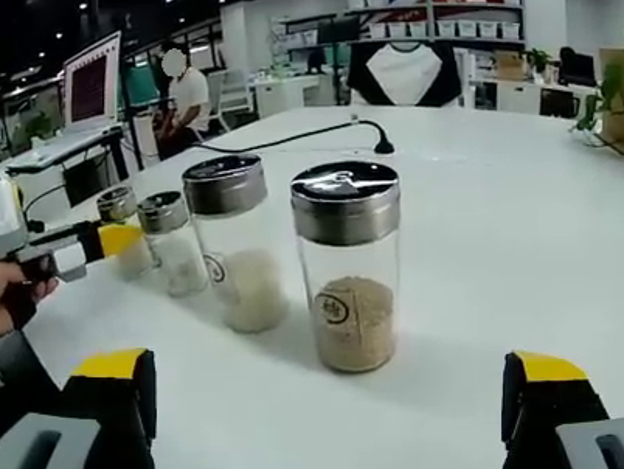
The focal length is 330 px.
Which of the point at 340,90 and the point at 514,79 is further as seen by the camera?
the point at 340,90

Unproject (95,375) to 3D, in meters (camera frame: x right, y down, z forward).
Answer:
(-0.061, 0.040, 0.071)

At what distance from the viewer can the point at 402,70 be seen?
3.900 ft

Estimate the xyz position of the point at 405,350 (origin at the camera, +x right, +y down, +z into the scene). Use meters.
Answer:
(0.062, 0.079, 0.205)

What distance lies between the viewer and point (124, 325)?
252 mm

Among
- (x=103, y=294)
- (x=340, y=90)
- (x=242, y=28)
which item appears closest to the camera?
(x=103, y=294)

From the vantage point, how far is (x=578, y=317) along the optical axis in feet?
0.613

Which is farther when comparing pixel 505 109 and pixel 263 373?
pixel 505 109

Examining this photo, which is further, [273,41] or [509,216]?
[273,41]

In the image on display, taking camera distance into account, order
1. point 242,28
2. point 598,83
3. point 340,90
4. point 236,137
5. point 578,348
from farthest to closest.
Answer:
1. point 242,28
2. point 340,90
3. point 598,83
4. point 236,137
5. point 578,348

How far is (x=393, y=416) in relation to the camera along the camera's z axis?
16.3cm

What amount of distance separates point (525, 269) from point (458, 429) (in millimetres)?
172

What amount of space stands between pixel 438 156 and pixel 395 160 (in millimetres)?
83

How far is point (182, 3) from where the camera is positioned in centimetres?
482.1

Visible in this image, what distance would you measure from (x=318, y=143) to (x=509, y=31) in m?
4.621

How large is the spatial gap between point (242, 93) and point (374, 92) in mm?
2646

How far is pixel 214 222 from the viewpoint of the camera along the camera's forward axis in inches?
7.67

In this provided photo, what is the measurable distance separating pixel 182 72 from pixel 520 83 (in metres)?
2.700

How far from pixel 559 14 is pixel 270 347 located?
5.403 metres

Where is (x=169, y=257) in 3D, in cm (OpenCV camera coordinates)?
(-12.1, 2.1, 26.1)

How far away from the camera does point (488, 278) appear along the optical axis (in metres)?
0.252

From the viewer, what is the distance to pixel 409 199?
40.3 centimetres

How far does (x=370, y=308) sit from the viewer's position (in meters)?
0.170
